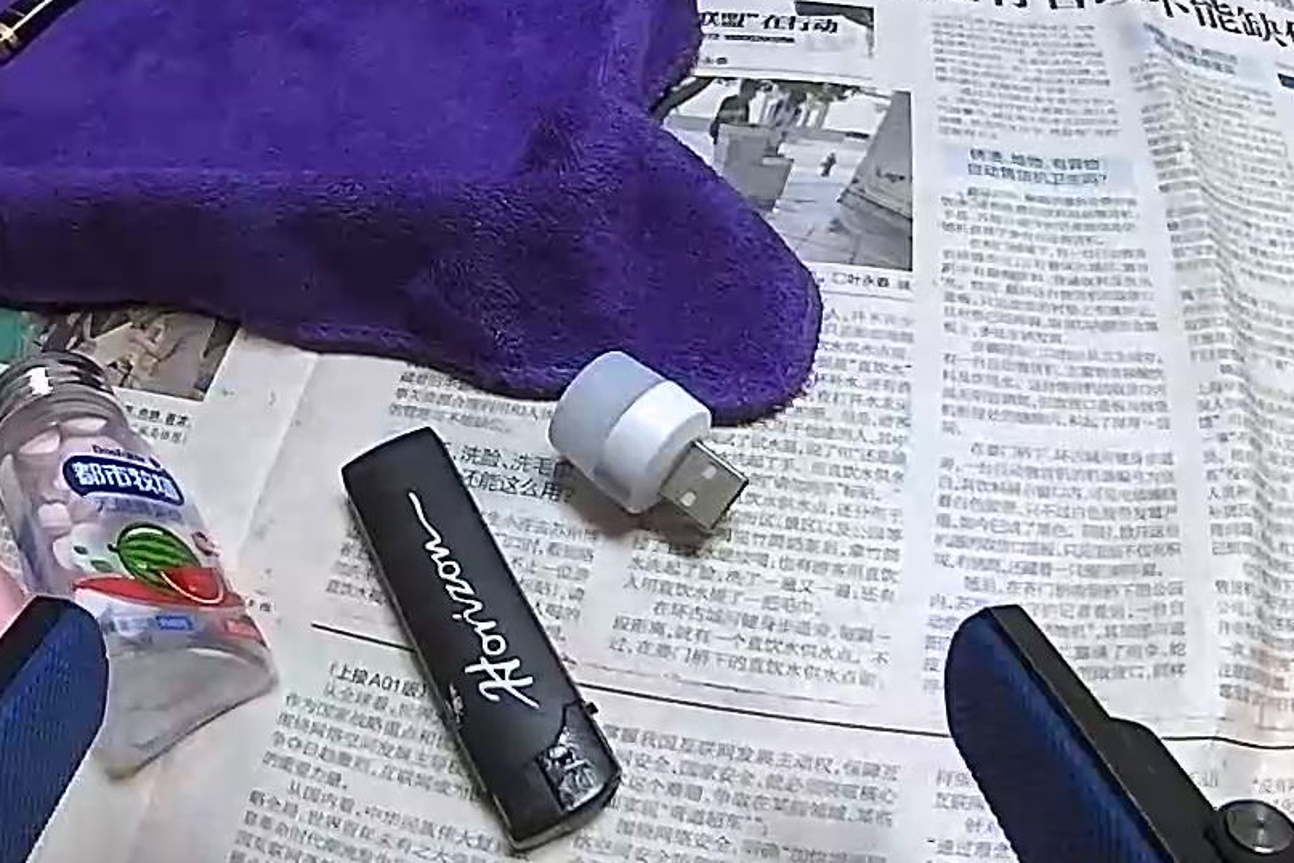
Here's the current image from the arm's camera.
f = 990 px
The answer for where the purple towel at column 268, row 101 is vertically in the image relative to the small USB lamp is up.
The black lighter is the target; the vertical direction the small USB lamp needs to travel in the image is down.
The small USB lamp, when compared with the purple towel at column 268, row 101 in the photo, sits on the right.
toward the small USB lamp, the camera-relative depth direction for the purple towel at column 268, row 101: closer
In this picture, the black lighter is positioned, with respect to the purple towel at column 268, row 101, to the right.
Along the camera's depth axis, the black lighter relative to the purple towel at column 268, row 101 is closer.
